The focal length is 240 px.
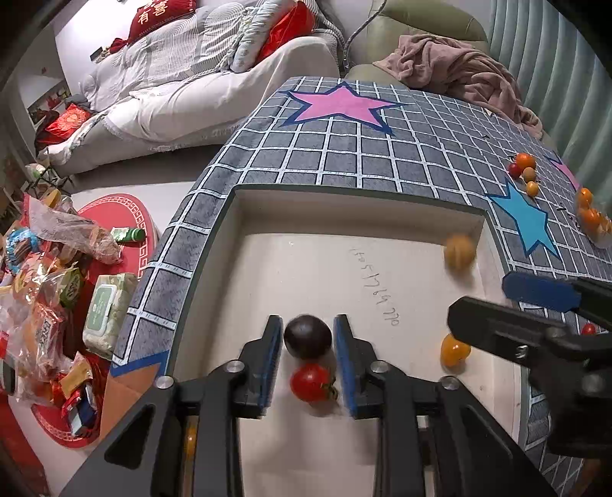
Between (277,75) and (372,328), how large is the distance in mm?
865

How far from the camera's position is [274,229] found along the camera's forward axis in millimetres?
184

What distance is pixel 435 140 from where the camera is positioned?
0.880 feet

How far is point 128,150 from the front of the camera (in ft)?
3.275

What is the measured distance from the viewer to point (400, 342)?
0.135 meters

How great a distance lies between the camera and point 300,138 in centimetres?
26.2

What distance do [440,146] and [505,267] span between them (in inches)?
8.28

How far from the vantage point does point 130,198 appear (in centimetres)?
52.8

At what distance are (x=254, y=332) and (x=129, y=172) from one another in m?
1.728

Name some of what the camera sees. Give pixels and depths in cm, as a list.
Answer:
- cream box [344,214]: 17.5 cm
- red tomato [312,382]: 10.6 cm
- dark round fruit [307,337]: 11.2 cm
- orange cherry tomato [453,350]: 11.4 cm
- blurred yellow-brown fruit [459,250]: 15.0 cm

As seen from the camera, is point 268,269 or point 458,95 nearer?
point 268,269

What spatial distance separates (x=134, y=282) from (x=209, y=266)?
0.330m

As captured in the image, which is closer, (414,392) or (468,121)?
(414,392)

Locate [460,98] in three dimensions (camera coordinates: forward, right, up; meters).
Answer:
(0.599, 0.583, 0.627)

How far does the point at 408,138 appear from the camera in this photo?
265mm

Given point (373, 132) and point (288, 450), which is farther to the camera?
point (373, 132)

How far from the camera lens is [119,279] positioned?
1.060 feet

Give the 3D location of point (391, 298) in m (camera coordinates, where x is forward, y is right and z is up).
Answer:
(0.151, 0.055, -0.025)
